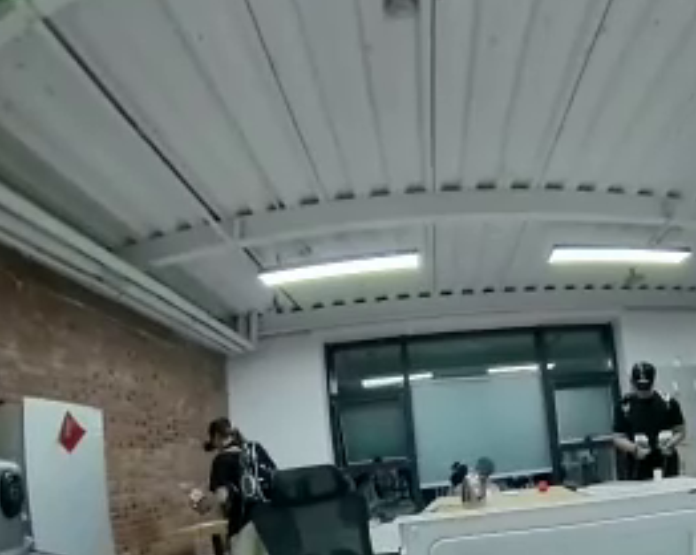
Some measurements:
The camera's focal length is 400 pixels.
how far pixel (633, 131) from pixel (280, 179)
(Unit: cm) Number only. 216.0
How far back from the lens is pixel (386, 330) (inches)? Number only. 174.7
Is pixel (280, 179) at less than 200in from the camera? Yep
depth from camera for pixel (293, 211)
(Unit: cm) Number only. 311.2
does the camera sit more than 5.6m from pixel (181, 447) Nope
